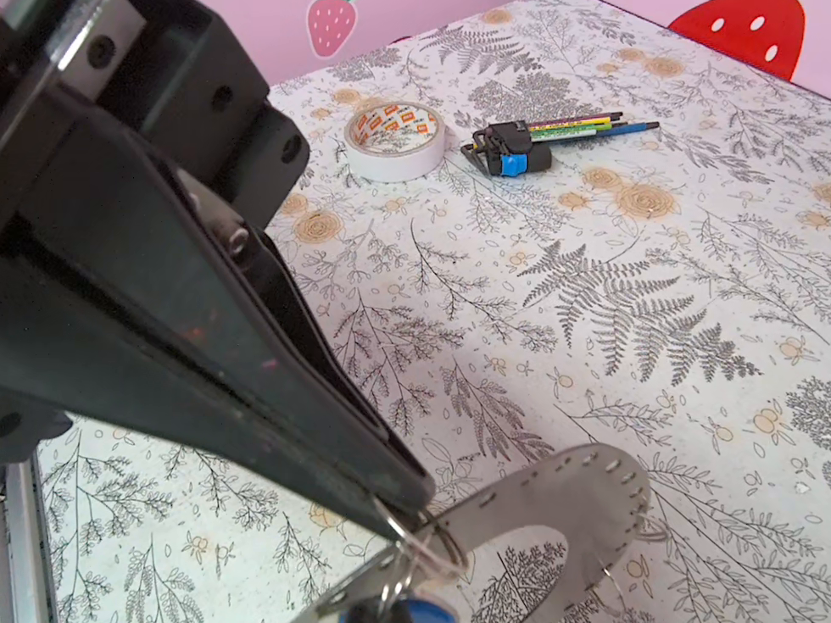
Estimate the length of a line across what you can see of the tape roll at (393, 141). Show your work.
Actual span ≈ 9.1 cm
Edges: (343, 141), (446, 141)
Span in pixels = 446 − 343 = 103 px
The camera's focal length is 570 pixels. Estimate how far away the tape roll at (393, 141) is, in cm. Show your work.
Distance from the camera = focal length × actual span ÷ span in pixels = 570 × 9.1 ÷ 103 = 50.4 cm
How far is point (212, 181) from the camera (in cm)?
13.8
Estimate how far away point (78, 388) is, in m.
0.093
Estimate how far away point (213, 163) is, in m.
0.134
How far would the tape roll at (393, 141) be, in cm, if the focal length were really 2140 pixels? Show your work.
Distance from the camera = focal length × actual span ÷ span in pixels = 2140 × 9.1 ÷ 103 = 189.1 cm
